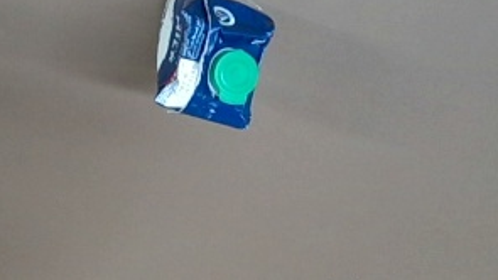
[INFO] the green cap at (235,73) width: 3 centimetres
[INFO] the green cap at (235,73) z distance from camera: 43 centimetres
